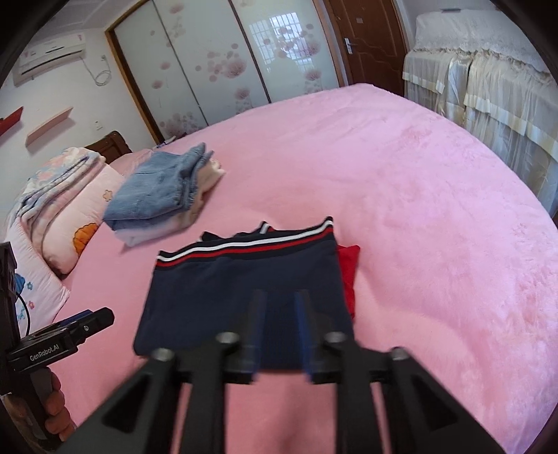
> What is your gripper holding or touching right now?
My gripper isn't holding anything.
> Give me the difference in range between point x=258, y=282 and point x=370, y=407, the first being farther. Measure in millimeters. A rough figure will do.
Roughly 219 millimeters
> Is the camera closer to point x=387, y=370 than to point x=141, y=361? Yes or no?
Yes
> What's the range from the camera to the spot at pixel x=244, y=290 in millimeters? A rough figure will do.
Roughly 262 millimeters
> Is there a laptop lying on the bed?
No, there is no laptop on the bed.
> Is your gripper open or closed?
It is open.
